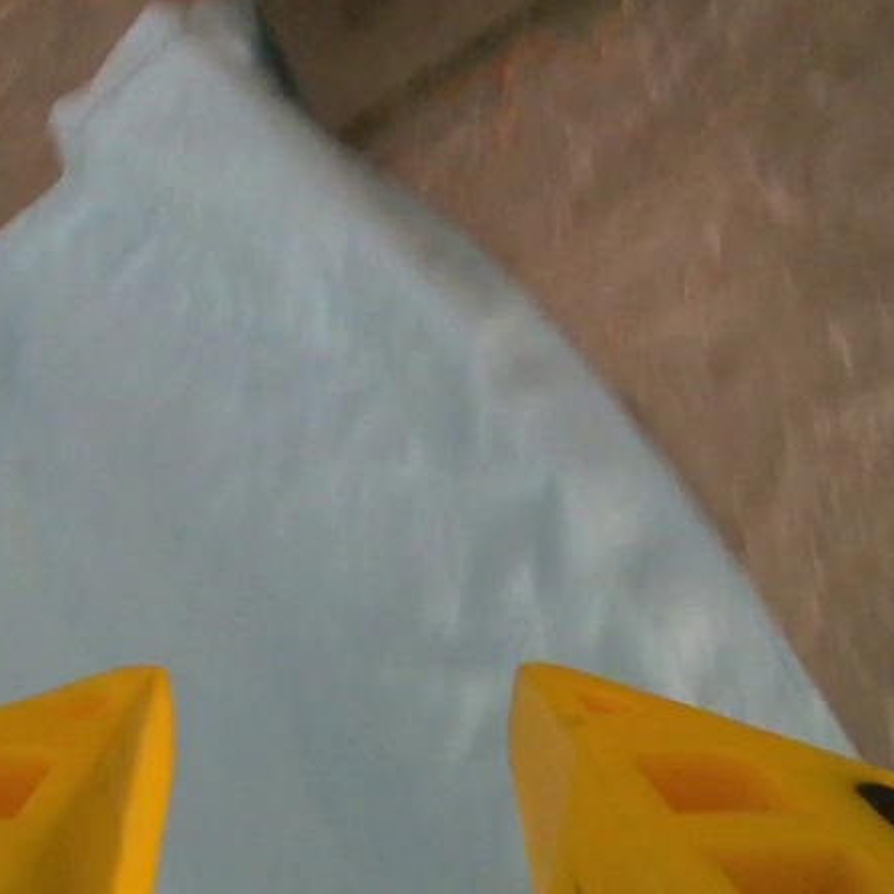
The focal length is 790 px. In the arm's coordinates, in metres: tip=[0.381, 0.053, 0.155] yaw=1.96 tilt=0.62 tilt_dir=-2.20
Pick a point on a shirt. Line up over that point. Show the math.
Shirt: at (294, 495)
Spot straight below the gripper: (510, 561)
Offset right in the picture ~ -0.065 m
Offset up in the picture ~ 0.018 m
Picture right, in the arm's axes = (cos(yaw), sin(yaw)) = (cos(1.96), sin(1.96)) = (-0.379, 0.925)
Picture up, in the arm's axes = (-sin(yaw), cos(yaw)) = (-0.925, -0.379)
Move = offset right * picture right + offset up * picture up = -0.065 * (-0.379, 0.925) + 0.018 * (-0.925, -0.379) = (0.008, -0.067) m
Goal = tip + move = (0.381, 0.053) + (0.008, -0.067) = (0.389, -0.014) m
Length of the move = sqrt(0.008**2 + (-0.067)**2) = 0.067 m
Lined up to begin with (within 0.02 m)? 0.067 >= 0.02, so no
